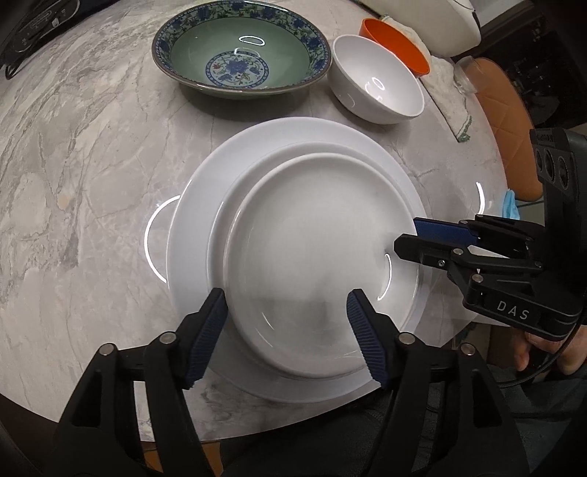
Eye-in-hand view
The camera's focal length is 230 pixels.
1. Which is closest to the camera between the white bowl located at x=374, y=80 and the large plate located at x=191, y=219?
The large plate.
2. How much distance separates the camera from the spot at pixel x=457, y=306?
Roughly 236 millimeters.
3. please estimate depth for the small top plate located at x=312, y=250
Roughly 154 millimeters.
